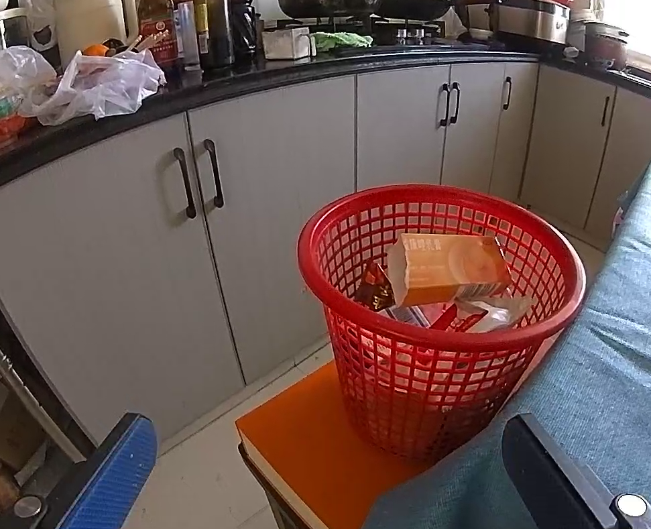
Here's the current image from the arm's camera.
depth from camera for the flat orange-topped stool at x=306, y=462
=> roughly 33.1 cm
Relative to the camera, is the round red plastic lattice basket at x=440, y=317 farther off than the stove at x=407, y=30? (yes/no)
=> no
Camera-to-small dark crumpled wrapper at x=375, y=287 range?
=> roughly 36.2 cm
Please report how much more distance separates the camera from the black kitchen worktop at x=266, y=69 than from the surface at x=54, y=151.
=> roughly 19.6 cm
Do you think the cream kettle at x=94, y=13 or the surface at x=553, y=430 is closer to the camera?
=> the surface at x=553, y=430
whats closer to the camera the surface at x=68, y=72 or the surface at x=198, y=182
=> the surface at x=68, y=72
